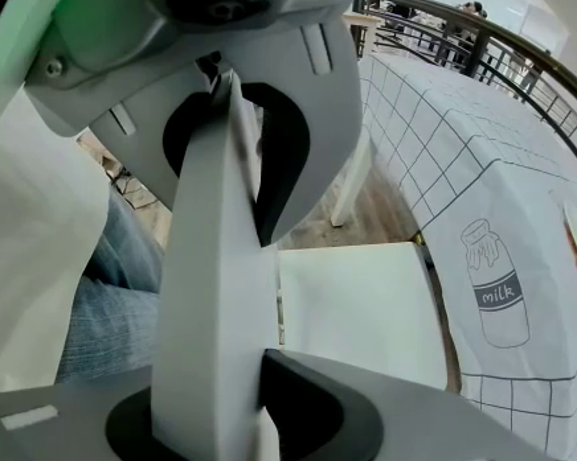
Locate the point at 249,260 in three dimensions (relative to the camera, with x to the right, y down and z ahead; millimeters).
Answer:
(-18, 14, 93)

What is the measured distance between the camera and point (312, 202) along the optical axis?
0.330 ft

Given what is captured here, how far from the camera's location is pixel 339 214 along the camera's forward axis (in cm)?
95.0

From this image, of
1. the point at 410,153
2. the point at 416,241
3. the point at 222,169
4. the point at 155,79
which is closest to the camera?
the point at 155,79

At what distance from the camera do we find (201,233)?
6.0 cm

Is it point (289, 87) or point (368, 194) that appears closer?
point (289, 87)

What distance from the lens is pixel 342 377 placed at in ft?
0.211

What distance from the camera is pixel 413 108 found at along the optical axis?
0.360 m

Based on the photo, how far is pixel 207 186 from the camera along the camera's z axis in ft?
0.235

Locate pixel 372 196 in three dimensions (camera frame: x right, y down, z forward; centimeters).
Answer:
(48.2, -19.8, 114.3)

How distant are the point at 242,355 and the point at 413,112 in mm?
495

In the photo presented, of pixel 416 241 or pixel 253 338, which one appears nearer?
pixel 253 338

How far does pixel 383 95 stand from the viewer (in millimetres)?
441

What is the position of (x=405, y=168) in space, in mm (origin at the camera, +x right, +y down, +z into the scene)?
(261, -138, 424)

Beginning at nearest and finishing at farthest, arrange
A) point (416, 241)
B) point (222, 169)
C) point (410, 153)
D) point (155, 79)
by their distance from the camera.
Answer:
point (155, 79) < point (222, 169) < point (410, 153) < point (416, 241)

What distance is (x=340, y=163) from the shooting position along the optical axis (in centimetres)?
8.4

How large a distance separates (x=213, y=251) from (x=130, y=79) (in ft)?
0.200

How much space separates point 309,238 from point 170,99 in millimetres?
953

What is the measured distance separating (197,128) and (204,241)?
0.211 ft

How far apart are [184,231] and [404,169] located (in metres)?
0.491

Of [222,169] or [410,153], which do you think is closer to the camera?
[222,169]

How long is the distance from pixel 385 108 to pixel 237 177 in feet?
1.694

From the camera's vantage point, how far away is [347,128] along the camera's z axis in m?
0.071
